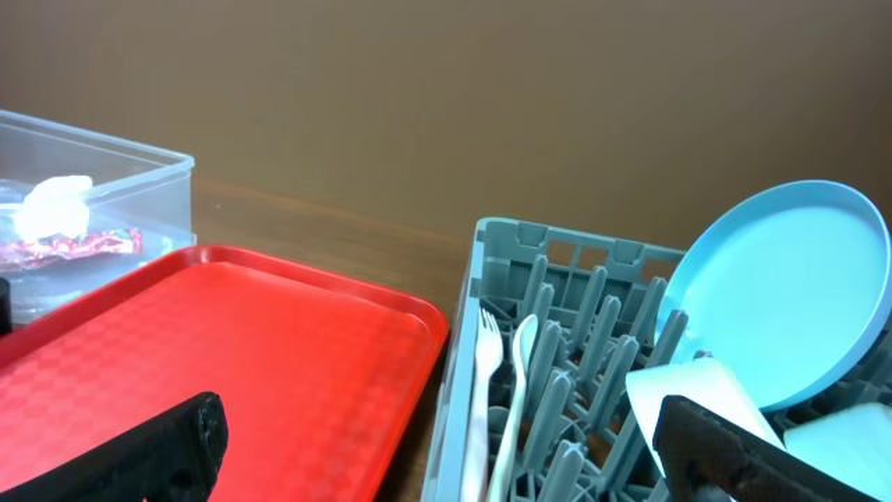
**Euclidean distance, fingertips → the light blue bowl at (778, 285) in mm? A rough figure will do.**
Approximately 348 mm

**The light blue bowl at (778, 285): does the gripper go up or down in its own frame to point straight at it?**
Down

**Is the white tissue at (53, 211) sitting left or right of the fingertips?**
Left

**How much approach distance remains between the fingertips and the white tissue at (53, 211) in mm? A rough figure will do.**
Approximately 246 mm

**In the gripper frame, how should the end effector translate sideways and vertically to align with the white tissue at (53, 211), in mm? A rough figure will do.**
Left 295 mm, down 43 mm

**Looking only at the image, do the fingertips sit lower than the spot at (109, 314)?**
Yes

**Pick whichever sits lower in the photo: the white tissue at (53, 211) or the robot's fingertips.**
The robot's fingertips

